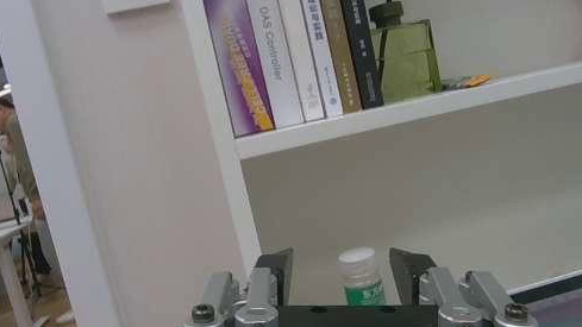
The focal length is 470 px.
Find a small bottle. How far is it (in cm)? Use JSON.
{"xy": [363, 288], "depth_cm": 47.0}
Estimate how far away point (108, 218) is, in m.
0.641
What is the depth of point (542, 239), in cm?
75.8
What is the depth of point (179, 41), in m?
0.639
